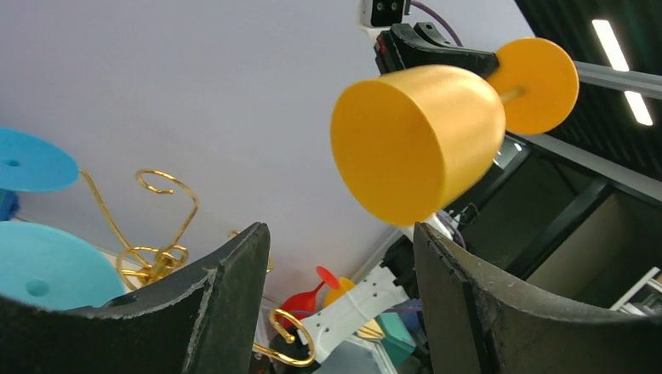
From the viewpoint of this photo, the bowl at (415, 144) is 18.0 centimeters away.
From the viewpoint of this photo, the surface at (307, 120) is 80.2 centimeters away.
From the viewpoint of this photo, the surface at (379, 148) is 20.1 centimeters away.
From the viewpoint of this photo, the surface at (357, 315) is 63.2 centimeters away.
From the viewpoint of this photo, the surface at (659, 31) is 216.7 centimeters away.
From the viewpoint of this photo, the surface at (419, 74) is 19.7 centimeters away.
